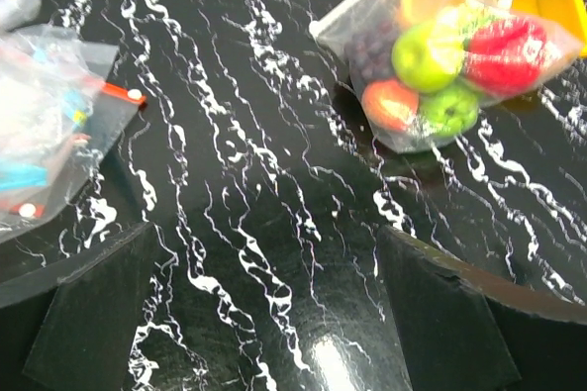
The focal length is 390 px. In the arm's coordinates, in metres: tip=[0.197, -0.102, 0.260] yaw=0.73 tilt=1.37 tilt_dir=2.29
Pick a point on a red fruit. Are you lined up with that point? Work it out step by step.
Red fruit: at (504, 66)
Spot straight below the gripper: (258, 334)
Error right in the picture: about 0.236 m
Error up in the picture: about 0.234 m
Picture right, in the arm's axes = (cos(yaw), sin(yaw)) = (cos(0.73), sin(0.73)) = (0.745, 0.667)
Picture up, in the arm's axes = (-sin(yaw), cos(yaw)) = (-0.667, 0.745)
Move = error right * picture right + error up * picture up = 0.236 * (0.745, 0.667) + 0.234 * (-0.667, 0.745) = (0.020, 0.332) m
New position = tip + move = (0.197, -0.102) + (0.020, 0.332) = (0.217, 0.230) m
Length of the move = sqrt(0.020^2 + 0.332^2) = 0.333 m
Lined up (within 0.02 m)? 0.333 >= 0.02, so no
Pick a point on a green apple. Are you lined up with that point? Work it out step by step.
Green apple: at (427, 54)
Spot straight below the gripper: (258, 334)
Error right in the picture: about 0.164 m
Error up in the picture: about 0.253 m
Picture right, in the arm's axes = (cos(yaw), sin(yaw)) = (cos(0.73), sin(0.73)) = (0.745, 0.667)
Picture up, in the arm's axes = (-sin(yaw), cos(yaw)) = (-0.667, 0.745)
Move = error right * picture right + error up * picture up = 0.164 * (0.745, 0.667) + 0.253 * (-0.667, 0.745) = (-0.047, 0.298) m
New position = tip + move = (0.197, -0.102) + (-0.047, 0.298) = (0.150, 0.196) m
Length of the move = sqrt((-0.047)^2 + 0.298^2) = 0.302 m
Lined up (within 0.02 m)? 0.302 >= 0.02, so no
